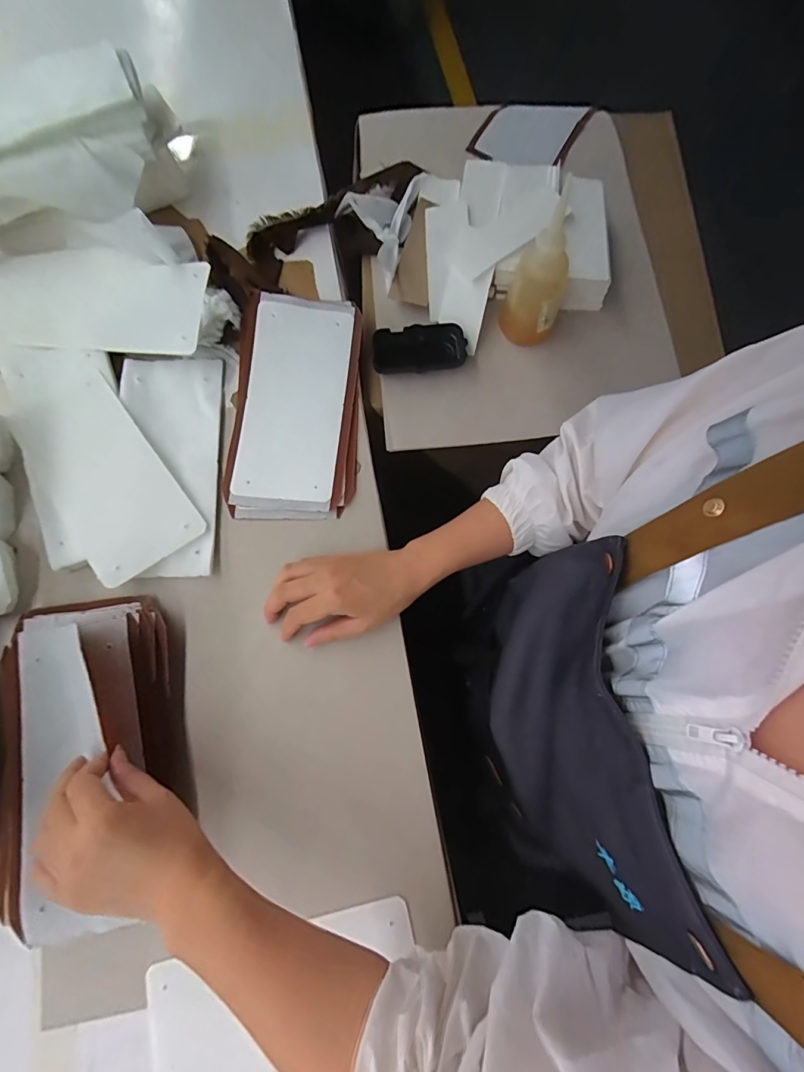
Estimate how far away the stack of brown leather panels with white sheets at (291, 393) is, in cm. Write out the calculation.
Edge pixels: (296, 297), (289, 519)
Real size: about 25.1 cm
Apparent size = sqrt((296 - 289)^2 + (519 - 297)^2) = 222 px
Focal length: about 420 px
Distance = focal length * real size / apparent size = 420 * 25.1 / 222 = 47.5 cm
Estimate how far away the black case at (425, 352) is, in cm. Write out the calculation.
Edge pixels: (372, 351), (467, 346)
Real size: about 11.6 cm
Apparent size = sqrt((467 - 372)^2 + (351 - 346)^2) = 95 px
Distance = focal length * real size / apparent size = 420 * 11.6 / 95 = 51.3 cm
